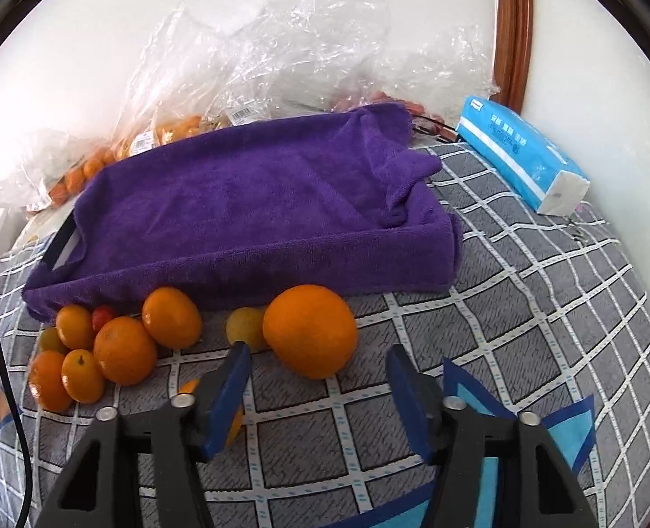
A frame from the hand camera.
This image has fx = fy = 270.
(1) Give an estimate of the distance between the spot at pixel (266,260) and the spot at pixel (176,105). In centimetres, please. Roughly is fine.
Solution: I'd say 33 centimetres.
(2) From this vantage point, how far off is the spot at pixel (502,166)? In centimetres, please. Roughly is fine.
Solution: I'd estimate 23 centimetres.
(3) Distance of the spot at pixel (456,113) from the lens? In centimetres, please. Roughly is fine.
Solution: It's roughly 36 centimetres from the lens.
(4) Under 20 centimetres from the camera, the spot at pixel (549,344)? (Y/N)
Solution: Y.
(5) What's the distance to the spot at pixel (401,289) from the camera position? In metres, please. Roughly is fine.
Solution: Somewhere near 0.15 metres.
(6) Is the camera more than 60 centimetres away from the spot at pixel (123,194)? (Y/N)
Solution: N.
